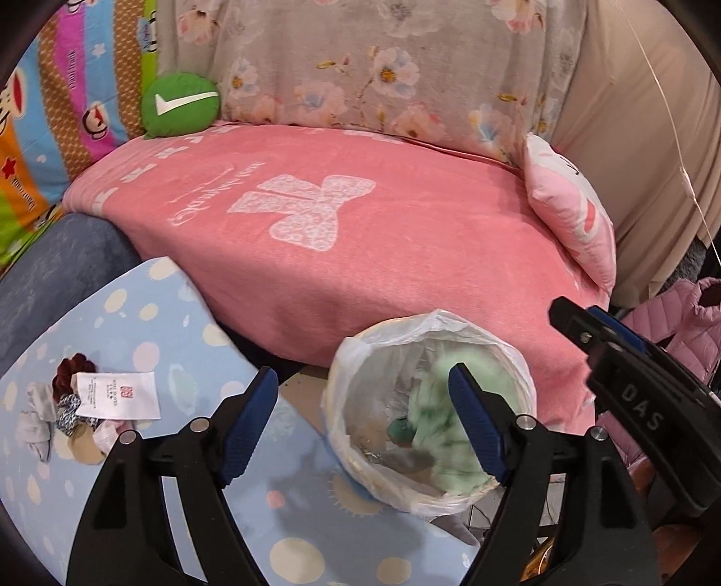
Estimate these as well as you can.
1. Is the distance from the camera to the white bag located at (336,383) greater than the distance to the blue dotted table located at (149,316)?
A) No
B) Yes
A) No
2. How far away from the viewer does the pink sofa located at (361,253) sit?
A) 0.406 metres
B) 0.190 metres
A) 0.406 metres
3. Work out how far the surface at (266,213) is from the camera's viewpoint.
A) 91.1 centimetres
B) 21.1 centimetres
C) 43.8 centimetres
C) 43.8 centimetres
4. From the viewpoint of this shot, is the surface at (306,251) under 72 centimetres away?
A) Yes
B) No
A) Yes
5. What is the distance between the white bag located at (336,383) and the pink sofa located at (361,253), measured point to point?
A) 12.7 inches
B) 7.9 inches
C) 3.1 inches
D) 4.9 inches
B) 7.9 inches
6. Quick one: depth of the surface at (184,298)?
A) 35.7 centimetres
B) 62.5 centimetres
A) 35.7 centimetres
